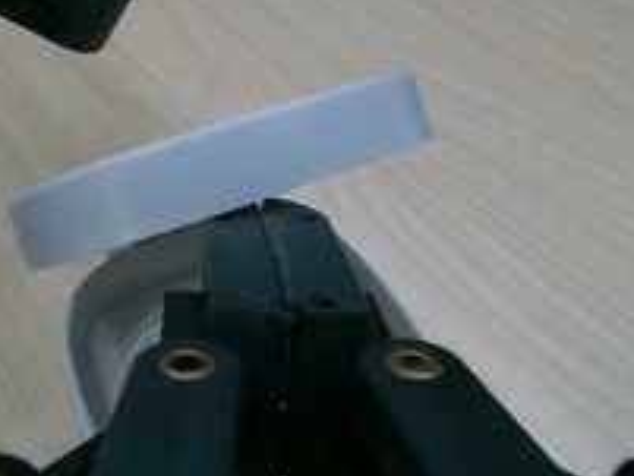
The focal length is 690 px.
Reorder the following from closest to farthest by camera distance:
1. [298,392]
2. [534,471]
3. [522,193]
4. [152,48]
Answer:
[534,471], [298,392], [522,193], [152,48]

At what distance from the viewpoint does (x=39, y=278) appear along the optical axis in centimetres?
27.1

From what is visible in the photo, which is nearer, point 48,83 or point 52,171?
point 52,171

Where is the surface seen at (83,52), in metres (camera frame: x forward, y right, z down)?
(0.182, -0.065, -0.052)

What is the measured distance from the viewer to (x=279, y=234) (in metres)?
0.10

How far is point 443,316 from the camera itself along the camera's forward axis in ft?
0.94

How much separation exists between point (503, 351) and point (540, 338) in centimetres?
1.8

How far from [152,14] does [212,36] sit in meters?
0.04

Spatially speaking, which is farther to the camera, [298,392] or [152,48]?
[152,48]

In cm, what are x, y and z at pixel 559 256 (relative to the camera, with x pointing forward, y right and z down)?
(31.5, 10.2, 0.8)

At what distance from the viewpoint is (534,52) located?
0.42m

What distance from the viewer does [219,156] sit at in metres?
0.10

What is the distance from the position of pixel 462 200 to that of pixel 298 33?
0.489 feet

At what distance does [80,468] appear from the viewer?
2.71 inches

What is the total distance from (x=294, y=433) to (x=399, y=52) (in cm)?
35.1

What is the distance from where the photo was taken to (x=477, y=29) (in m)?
0.43

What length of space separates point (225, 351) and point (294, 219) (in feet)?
0.13

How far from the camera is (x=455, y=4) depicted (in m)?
0.44

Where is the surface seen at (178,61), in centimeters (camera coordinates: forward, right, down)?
(37.7, -7.9, -10.0)

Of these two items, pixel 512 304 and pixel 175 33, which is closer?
pixel 512 304

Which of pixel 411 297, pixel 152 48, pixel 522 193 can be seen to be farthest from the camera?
pixel 152 48

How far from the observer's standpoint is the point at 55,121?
13.16 inches

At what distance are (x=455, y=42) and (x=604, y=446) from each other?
244 millimetres
